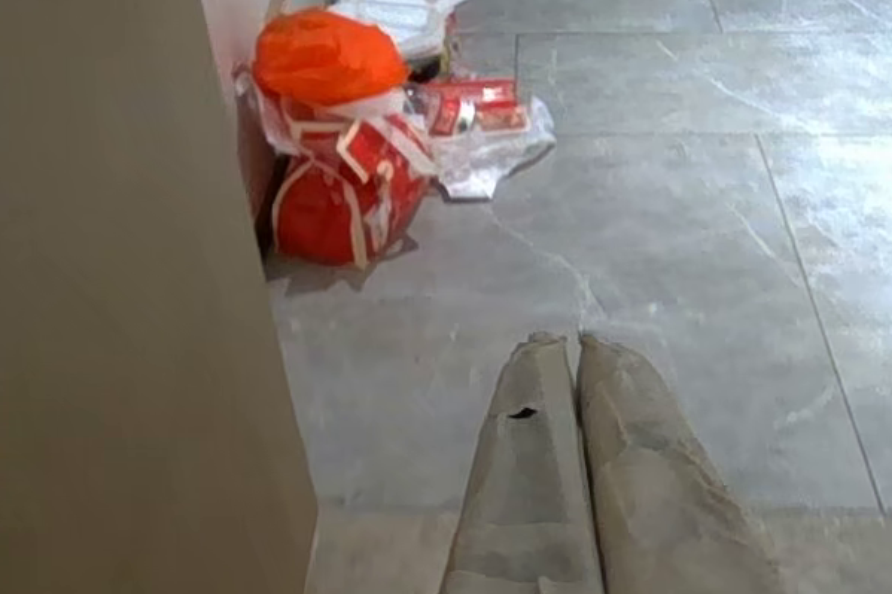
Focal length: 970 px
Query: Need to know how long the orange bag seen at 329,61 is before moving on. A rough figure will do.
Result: 19 cm
